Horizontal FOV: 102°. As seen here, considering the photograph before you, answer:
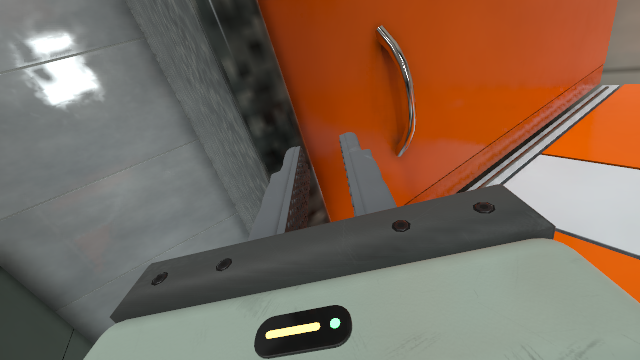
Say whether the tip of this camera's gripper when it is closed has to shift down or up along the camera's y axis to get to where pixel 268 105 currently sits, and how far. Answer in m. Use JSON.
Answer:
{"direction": "up", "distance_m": 0.036}

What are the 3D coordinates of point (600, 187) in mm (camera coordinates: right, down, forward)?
(348, 9, 321)

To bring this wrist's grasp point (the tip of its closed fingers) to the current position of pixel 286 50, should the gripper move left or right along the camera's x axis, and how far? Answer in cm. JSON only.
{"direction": "left", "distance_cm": 2.9}

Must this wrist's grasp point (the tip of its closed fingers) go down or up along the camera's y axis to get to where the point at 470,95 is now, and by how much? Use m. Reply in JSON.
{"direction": "up", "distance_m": 0.093}

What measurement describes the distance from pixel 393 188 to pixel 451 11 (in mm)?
202

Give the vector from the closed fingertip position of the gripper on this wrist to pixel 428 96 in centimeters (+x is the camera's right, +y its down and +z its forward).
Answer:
(12.2, -7.8, 11.2)

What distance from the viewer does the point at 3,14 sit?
1.801 feet

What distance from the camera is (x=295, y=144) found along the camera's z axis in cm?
20.5

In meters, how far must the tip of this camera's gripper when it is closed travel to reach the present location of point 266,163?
0.048

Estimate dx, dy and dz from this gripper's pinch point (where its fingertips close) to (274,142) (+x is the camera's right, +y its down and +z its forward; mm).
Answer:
(-37, -11, 11)

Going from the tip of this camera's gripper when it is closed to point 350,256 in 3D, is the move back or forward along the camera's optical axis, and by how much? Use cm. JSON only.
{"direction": "back", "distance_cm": 12.2}

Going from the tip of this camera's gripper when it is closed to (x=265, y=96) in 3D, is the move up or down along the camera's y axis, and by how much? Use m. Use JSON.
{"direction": "up", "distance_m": 0.042}

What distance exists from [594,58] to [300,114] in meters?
0.656

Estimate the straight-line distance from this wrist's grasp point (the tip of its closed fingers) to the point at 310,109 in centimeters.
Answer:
6.1

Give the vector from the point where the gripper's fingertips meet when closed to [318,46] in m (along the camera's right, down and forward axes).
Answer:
(-0.004, -0.093, 0.029)

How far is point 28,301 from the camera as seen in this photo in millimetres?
672

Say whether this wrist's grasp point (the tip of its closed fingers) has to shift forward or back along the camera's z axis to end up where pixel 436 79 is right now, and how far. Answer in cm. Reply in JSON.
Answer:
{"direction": "forward", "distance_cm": 11.2}

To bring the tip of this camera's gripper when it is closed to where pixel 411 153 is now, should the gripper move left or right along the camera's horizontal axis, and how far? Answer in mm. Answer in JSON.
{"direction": "right", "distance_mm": 106}

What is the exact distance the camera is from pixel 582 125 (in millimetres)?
450

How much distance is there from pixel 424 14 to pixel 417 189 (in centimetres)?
19.4
